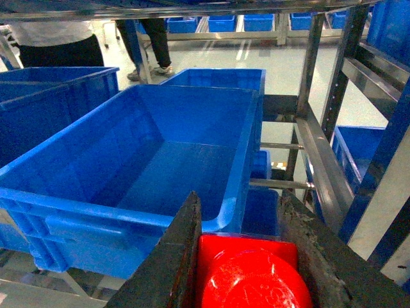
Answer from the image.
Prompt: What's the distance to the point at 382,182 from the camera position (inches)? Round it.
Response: about 12 in

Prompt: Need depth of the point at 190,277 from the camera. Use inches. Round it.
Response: about 3 in

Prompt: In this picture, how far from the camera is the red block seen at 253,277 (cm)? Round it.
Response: about 7 cm

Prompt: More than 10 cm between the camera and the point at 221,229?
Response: yes

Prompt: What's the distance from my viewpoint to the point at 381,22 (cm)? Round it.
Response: about 83 cm

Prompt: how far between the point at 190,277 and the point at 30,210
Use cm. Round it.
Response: about 32 cm

